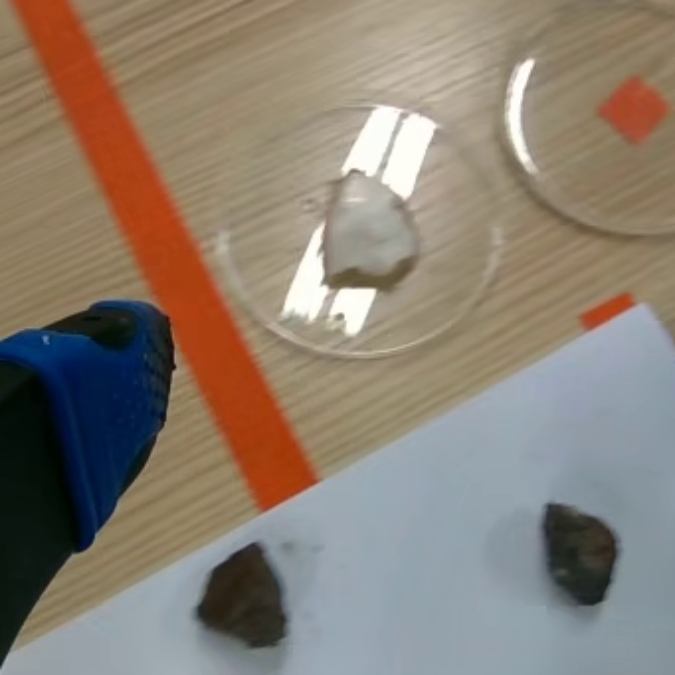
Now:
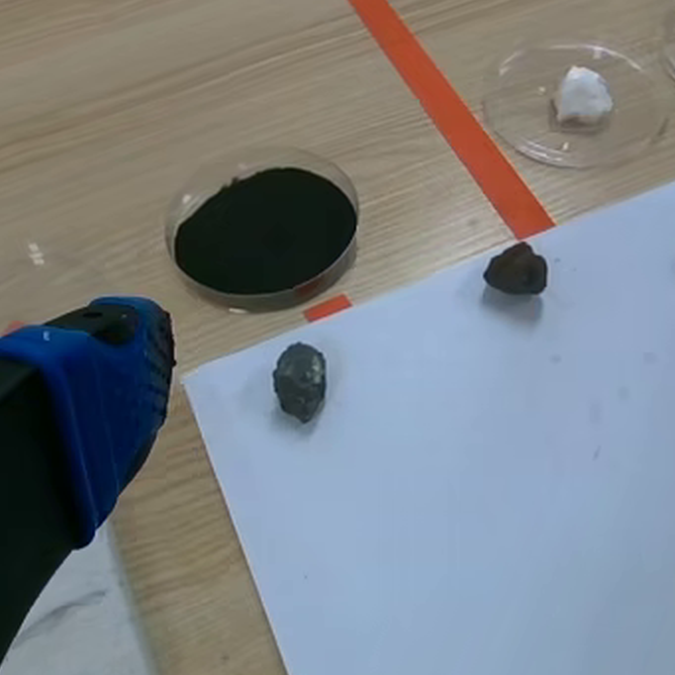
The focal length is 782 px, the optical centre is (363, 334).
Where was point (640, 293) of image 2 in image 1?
[435, 607]
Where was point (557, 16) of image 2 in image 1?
[346, 45]
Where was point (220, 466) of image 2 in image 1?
out of view
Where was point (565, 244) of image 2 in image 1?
[330, 517]
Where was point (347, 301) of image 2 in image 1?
hidden
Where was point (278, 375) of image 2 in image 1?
out of view
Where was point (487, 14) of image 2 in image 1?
[239, 43]
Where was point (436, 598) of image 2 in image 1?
out of view
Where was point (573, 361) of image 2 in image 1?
out of view
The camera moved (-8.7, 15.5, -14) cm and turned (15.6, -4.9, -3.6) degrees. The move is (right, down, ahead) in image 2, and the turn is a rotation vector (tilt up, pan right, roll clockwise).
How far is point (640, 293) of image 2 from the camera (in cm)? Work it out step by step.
In image 1: (435, 607)
Lens distortion: small
Corrected for the turn = (435, 607) rotated by (-15.6, 4.9, 3.6) degrees = (492, 891)
Parallax in y = 891 - 293 = 598 px
Pixels from centre = 891 - 334 = 557 px
Depth = (focal length · move down - pixels from centre · move ahead) / parallax = (782 · 15.5 - 557 · (-14)) / 598 = (12121 - (-7798)) / 598 = 19919 / 598 = 33.3 cm
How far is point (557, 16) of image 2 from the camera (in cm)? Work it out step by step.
In image 1: (346, 45)
Lens distortion: small
Corrected for the turn = (346, 45) rotated by (-15.6, 4.9, 3.6) degrees = (423, 271)
Parallax in y = 271 - 16 = 255 px
Pixels from centre = 271 - 334 = -63 px
Depth = (focal length · move down - pixels from centre · move ahead) / parallax = (782 · 15.5 - (-63) · (-14)) / 255 = (12121 - 882) / 255 = 11239 / 255 = 44.1 cm
